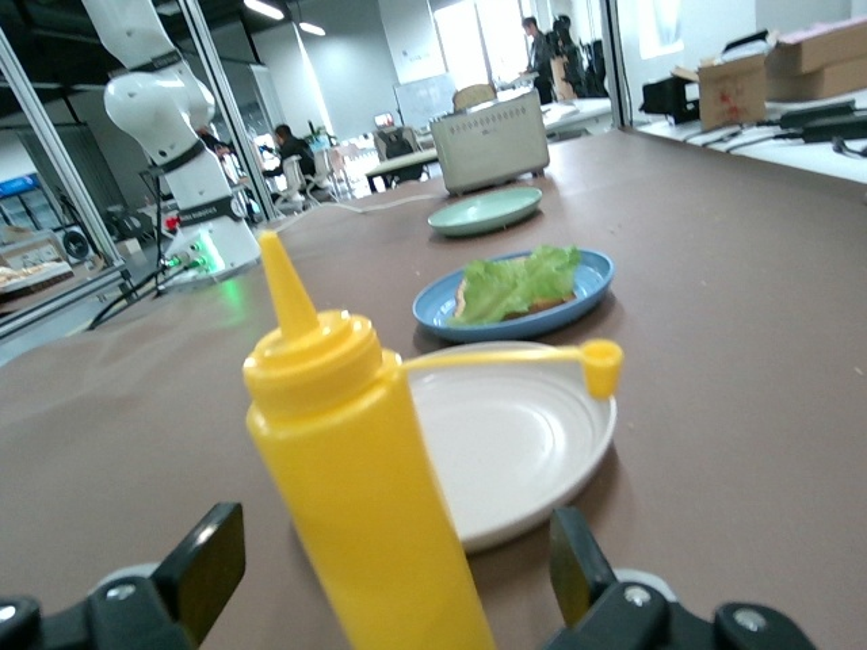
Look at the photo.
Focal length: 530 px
Measure the gap from the fingertips to the yellow squeeze bottle @ <332, 423>.

about 52 mm

What's the distance from the claw tips to the blue plate @ <435, 304>?

about 388 mm

Tell me whether the lettuce @ <501, 287> is left or right of the end effector.

right

Approach-axis distance from fingertips to the lettuce @ <501, 287>, please.

about 321 mm

Identify whether the end effector should move up or down in the wrist image to point at the lettuce @ <501, 287>.

up

